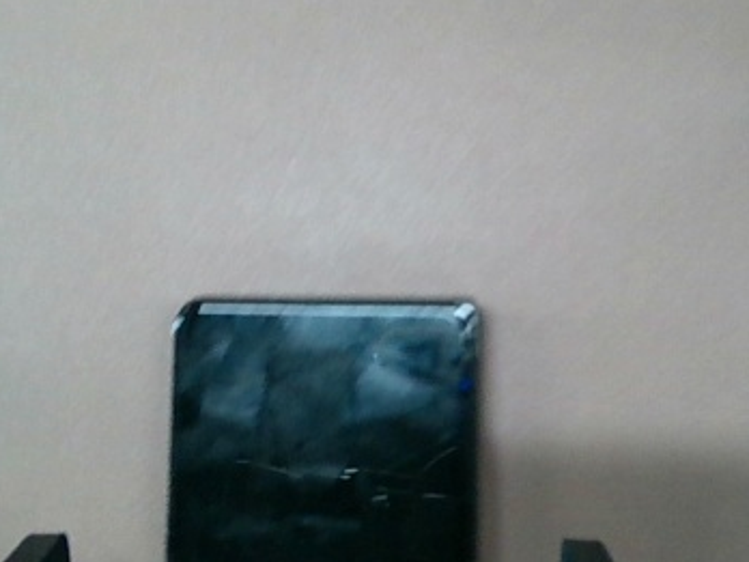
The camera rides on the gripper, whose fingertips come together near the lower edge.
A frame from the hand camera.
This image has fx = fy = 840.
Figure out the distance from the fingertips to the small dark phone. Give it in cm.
3.0

